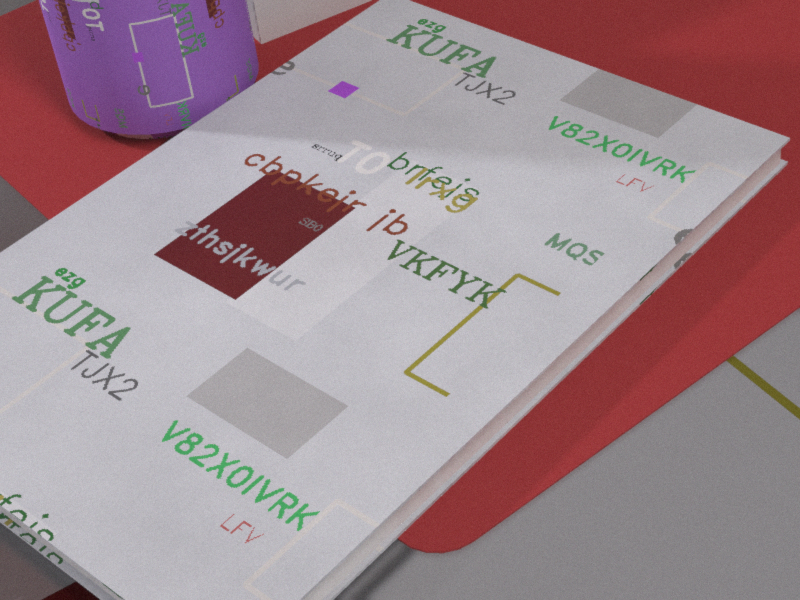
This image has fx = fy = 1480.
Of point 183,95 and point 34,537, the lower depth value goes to point 34,537.
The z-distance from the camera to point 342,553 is 34 cm.
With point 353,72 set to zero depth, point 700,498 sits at -14 cm.
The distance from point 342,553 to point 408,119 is 17 cm.
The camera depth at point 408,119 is 47 cm.
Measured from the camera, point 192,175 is 46 cm away.
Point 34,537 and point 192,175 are 14 cm apart.
